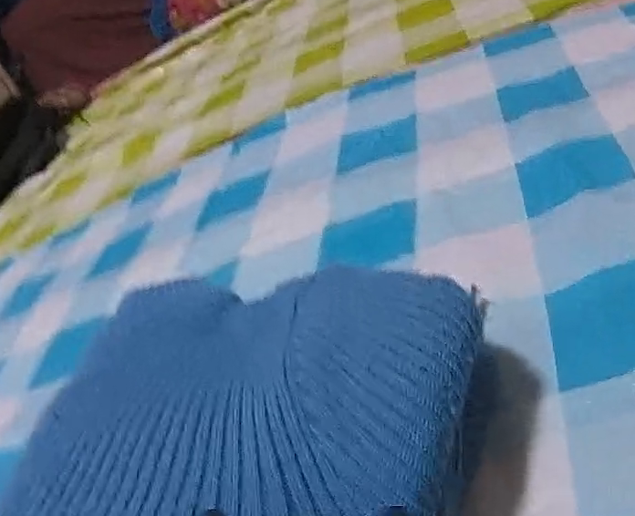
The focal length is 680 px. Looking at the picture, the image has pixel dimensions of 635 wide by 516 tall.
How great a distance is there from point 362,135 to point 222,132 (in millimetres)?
196

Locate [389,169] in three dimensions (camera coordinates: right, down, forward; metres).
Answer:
(0.043, -0.055, 0.412)

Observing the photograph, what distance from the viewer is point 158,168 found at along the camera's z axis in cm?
64.5

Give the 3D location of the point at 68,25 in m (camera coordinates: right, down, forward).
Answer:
(-0.855, -0.839, 2.194)

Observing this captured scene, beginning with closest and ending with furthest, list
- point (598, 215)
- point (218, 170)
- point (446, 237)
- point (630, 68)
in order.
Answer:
point (598, 215) → point (446, 237) → point (630, 68) → point (218, 170)

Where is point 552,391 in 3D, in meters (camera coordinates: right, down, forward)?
(0.078, 0.043, 0.214)

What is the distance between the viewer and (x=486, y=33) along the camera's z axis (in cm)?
52.4

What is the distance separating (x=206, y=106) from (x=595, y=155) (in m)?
0.49

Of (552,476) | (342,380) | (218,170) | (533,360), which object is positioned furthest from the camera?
(218,170)

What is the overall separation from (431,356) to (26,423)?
0.32 metres

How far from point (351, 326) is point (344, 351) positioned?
0.034ft

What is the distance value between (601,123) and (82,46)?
2.21 m

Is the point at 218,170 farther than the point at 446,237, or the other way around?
the point at 218,170

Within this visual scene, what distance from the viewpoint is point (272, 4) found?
1.12 m

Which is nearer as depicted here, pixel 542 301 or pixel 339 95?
pixel 542 301

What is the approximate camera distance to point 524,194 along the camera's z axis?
32.2 centimetres

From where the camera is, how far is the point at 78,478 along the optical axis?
171 millimetres

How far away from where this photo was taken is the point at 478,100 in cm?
43.7

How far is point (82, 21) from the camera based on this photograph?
217.4 centimetres

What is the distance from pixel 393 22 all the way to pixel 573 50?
0.24 m

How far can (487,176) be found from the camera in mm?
355

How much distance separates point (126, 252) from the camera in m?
0.52

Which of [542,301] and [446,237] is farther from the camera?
[446,237]
